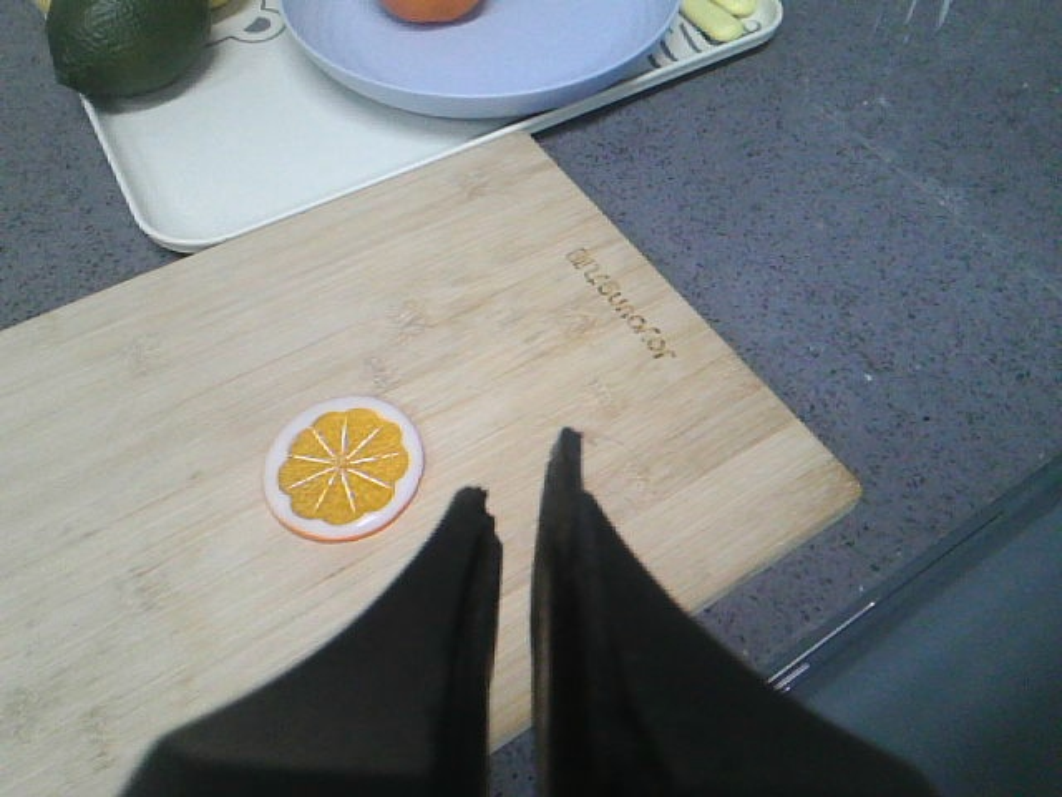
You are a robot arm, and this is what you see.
Prompt: Sorting detections by x ascending, would the tray located at (256, 140) come after or before an object sitting exactly at the image centre?
Response: before

Prompt: Cutting the print down the middle and keeping only the left piece, would you still have most of the tray located at (256, 140)?
Response: yes

Prompt: In a 1x2 grid whose cells are indexed by increasing x, which cell contains the orange located at (344, 465), column 1 or column 0?
Response: column 0

